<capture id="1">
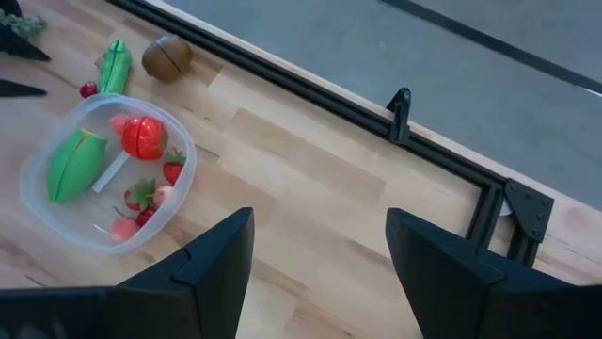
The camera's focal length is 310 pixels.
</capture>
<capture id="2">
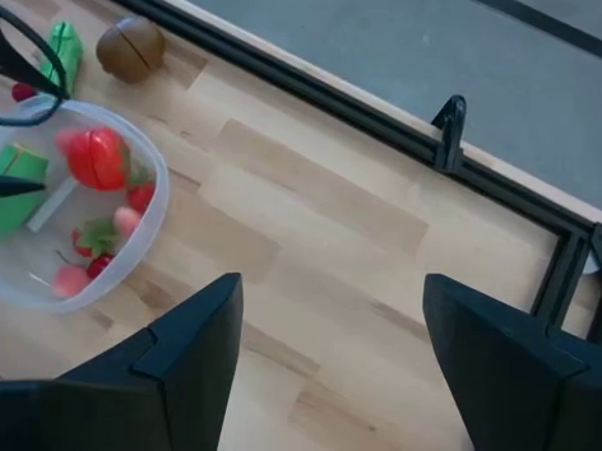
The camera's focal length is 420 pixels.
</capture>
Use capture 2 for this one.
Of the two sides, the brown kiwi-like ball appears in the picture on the left.
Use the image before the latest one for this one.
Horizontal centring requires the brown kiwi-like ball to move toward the right.
